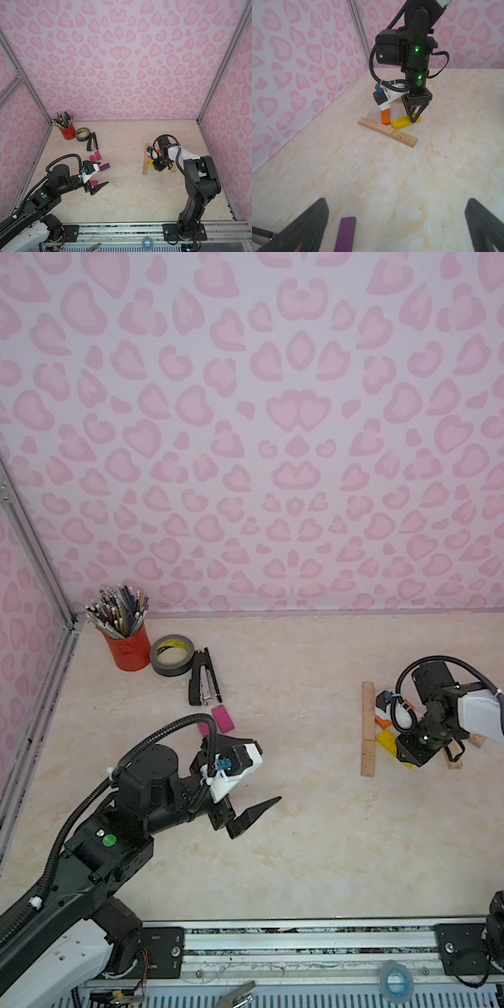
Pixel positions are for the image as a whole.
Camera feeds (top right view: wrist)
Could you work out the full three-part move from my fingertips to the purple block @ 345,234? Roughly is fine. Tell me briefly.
The fingertips need to go 0.10 m to the left, 0.21 m down and 0.09 m forward.
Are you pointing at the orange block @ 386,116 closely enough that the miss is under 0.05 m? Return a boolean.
False
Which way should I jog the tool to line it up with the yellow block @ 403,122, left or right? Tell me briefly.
Right, judging by the image.
